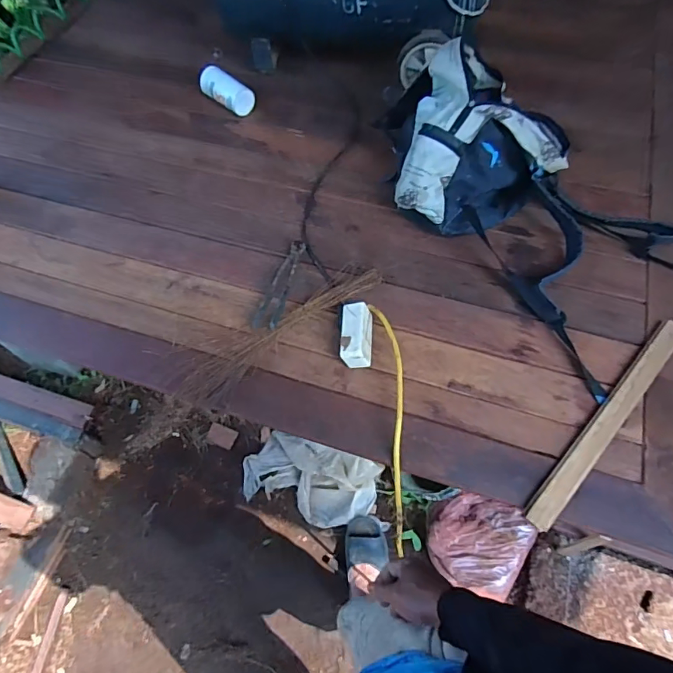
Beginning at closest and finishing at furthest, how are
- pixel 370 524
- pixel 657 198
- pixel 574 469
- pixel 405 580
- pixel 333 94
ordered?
pixel 405 580, pixel 574 469, pixel 657 198, pixel 333 94, pixel 370 524

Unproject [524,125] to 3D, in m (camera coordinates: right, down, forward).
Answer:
(0.328, -0.366, 0.785)

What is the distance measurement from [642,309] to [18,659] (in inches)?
63.02

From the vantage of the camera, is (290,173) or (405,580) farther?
(290,173)

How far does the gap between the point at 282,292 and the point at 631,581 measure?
1109 millimetres

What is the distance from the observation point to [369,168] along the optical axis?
982mm

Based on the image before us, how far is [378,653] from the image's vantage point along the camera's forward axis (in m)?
0.611

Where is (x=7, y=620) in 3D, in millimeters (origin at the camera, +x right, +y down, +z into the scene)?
(-823, 711, 1129)

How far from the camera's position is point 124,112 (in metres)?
1.099

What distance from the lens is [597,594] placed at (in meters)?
1.104

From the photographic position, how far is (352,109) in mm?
1096

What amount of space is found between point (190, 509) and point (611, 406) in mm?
1125

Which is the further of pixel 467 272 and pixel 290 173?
pixel 290 173

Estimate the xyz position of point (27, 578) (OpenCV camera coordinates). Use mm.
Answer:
(-800, 625, 1167)

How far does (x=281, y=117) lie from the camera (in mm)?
1086

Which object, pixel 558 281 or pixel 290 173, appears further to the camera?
pixel 290 173

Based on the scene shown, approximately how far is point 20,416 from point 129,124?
875mm

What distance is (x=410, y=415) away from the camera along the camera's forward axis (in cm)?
74.2

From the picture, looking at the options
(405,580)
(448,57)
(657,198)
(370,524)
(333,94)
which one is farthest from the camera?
(370,524)

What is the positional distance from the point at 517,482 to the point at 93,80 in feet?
4.323

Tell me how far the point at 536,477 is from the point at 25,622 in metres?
1.300

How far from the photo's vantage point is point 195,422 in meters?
1.436

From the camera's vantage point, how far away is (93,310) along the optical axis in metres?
0.856
